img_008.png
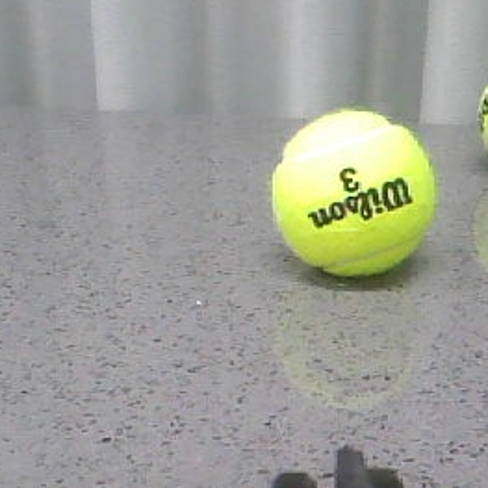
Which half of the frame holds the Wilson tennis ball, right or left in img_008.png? right
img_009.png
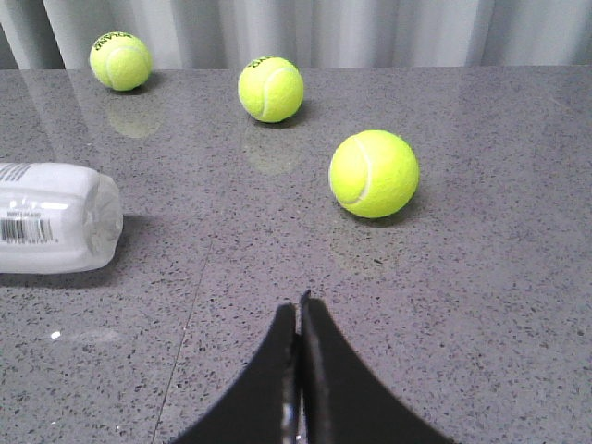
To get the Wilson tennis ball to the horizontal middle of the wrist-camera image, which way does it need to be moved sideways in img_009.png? right
